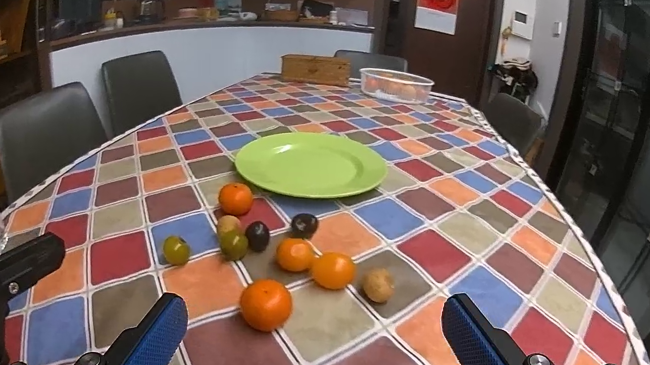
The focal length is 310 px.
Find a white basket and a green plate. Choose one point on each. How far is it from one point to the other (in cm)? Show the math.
White basket: pixel (381, 83), depth ≈ 93.3 cm
Green plate: pixel (314, 166), depth ≈ 46.5 cm
Difference in the image plane ≈ 39.0 cm
Depth difference = 93.3 - 46.5 = 46.8 cm
Straight-line distance = sqrt(difference in the image plane^2 + depth difference^2) = sqrt(39.0^2 + 46.8^2) = 60.9 cm
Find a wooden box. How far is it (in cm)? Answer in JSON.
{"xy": [322, 70], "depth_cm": 106.0}
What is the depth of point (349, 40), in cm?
189.6
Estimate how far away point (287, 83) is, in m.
1.05
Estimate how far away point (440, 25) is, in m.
2.06
